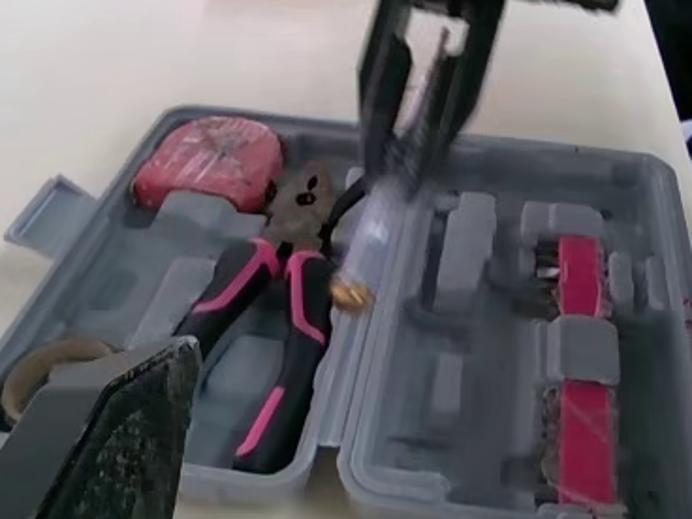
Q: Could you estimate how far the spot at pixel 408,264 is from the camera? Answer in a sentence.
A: The spot at pixel 408,264 sits about 280 mm away.
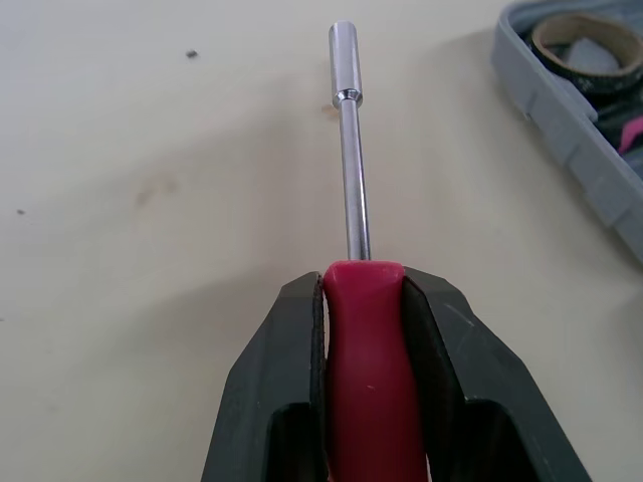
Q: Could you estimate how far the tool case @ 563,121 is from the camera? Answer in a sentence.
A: The tool case @ 563,121 sits about 125 mm away.
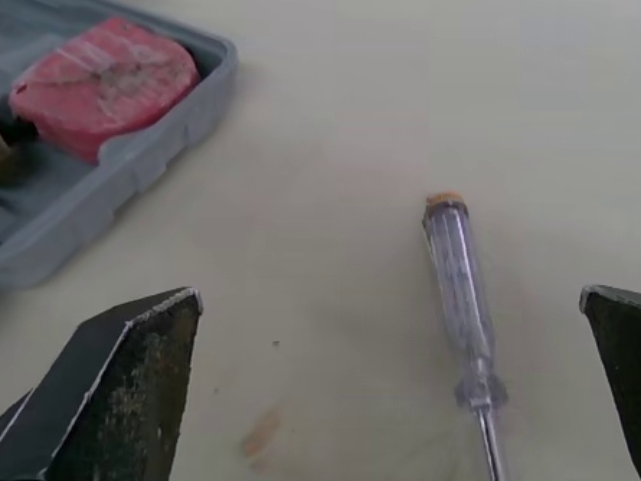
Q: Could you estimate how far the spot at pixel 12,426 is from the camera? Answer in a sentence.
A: The spot at pixel 12,426 sits about 58 mm away.
